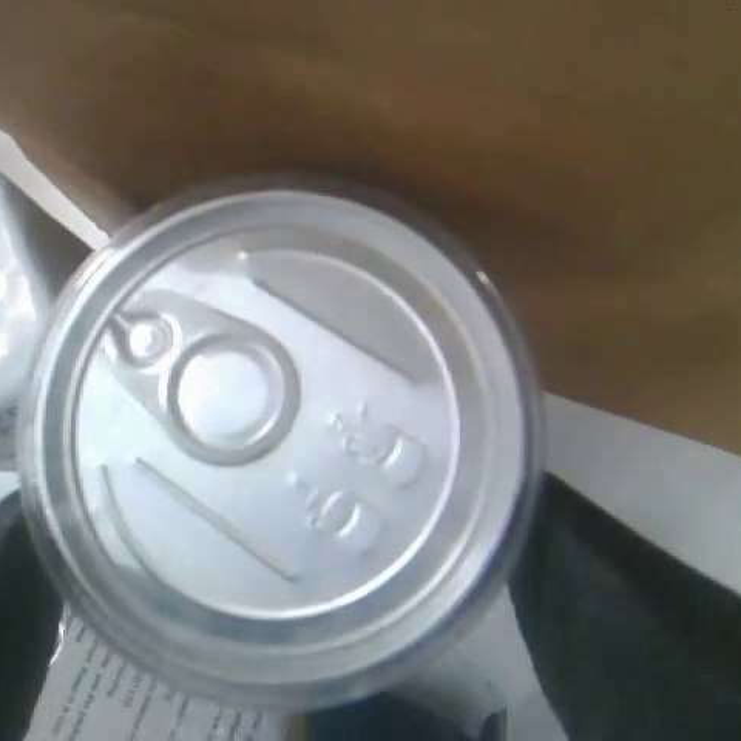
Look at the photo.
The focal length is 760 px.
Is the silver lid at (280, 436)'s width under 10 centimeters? Yes.
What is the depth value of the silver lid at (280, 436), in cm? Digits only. 10.1
